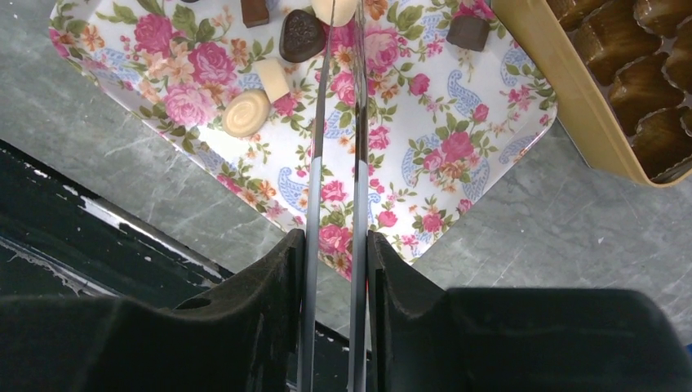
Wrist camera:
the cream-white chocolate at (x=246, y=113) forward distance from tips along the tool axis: 11.5 centimetres
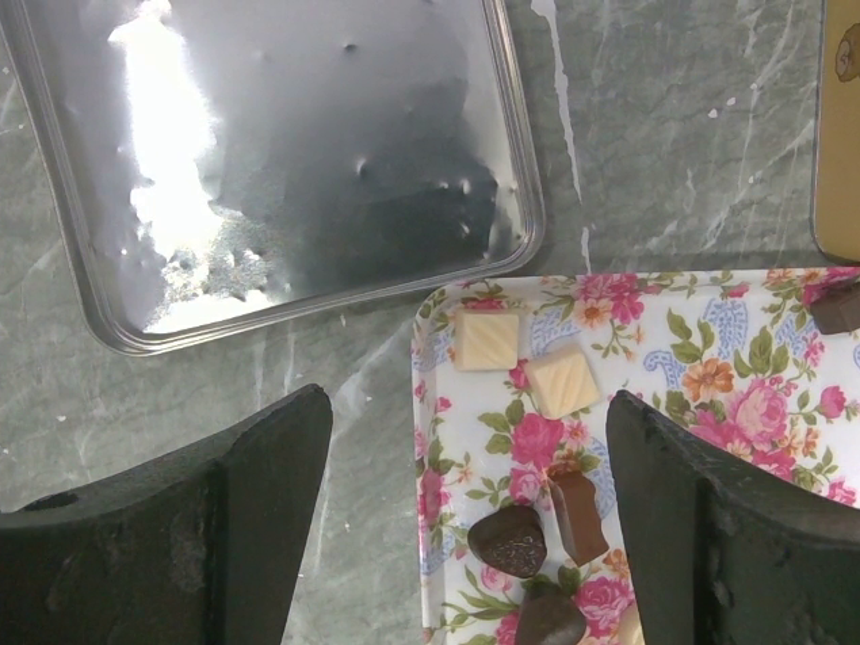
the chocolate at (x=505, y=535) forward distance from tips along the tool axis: 0.9 centimetres
